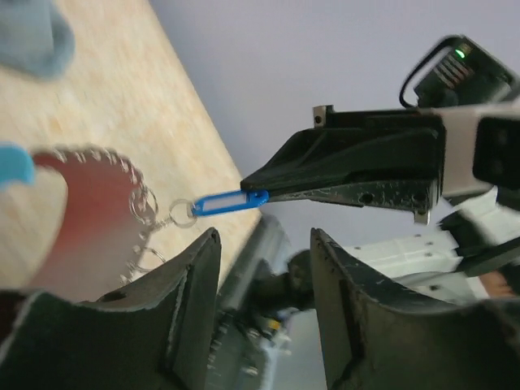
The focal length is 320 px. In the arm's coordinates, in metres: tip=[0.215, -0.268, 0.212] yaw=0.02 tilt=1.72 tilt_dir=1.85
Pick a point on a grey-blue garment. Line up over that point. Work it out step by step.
Grey-blue garment: pixel (36, 36)
Spot straight below the gripper: (8, 356)
Gap right in the image ≈ -0.164 m (measured in the arm's xy plane; from this camera angle, the point appears right of the landing spot)
Gap up in the image ≈ 0.195 m
Image right, in the arm's axes = (cos(yaw), sin(yaw)) = (cos(0.02), sin(0.02)) = (1.000, 0.020)
Image up, in the arm's axes = (-sin(yaw), cos(yaw)) = (-0.020, 1.000)
Move = gap right × image right + gap up × image up = -0.164 × (1.000, 0.020) + 0.195 × (-0.020, 1.000) = (-0.168, 0.192) m
Target = tip + move = (0.215, -0.268) + (-0.168, 0.192) = (0.047, -0.076) m
Length of the move = √((-0.168)² + 0.192²) = 0.255 m
Lined up before the move (within 0.02 m)? 0.255 ≥ 0.02, so no
